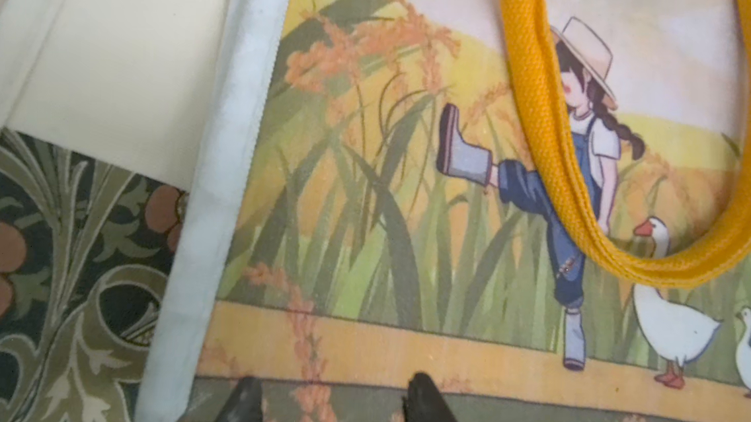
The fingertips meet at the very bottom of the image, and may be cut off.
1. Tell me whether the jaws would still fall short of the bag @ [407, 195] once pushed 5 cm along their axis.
Yes.
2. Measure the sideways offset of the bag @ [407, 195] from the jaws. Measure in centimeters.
Right by 2.7 cm.
